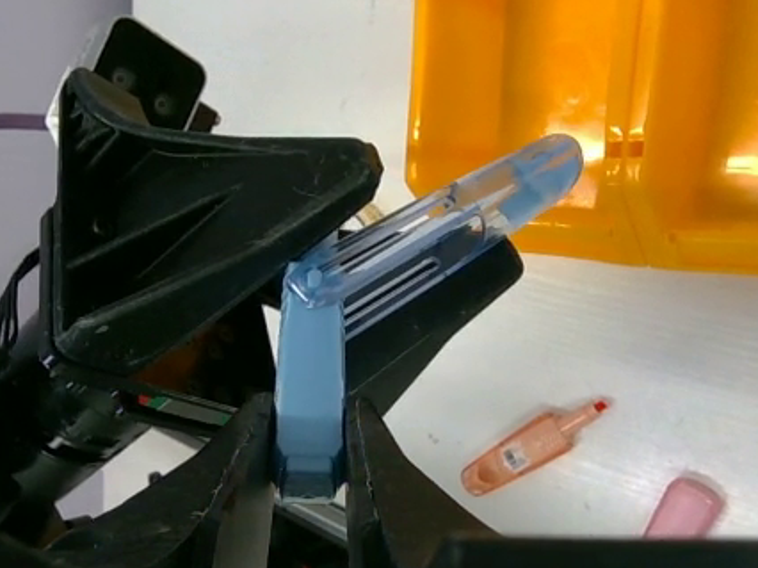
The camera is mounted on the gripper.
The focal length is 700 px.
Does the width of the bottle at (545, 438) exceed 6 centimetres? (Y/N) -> N
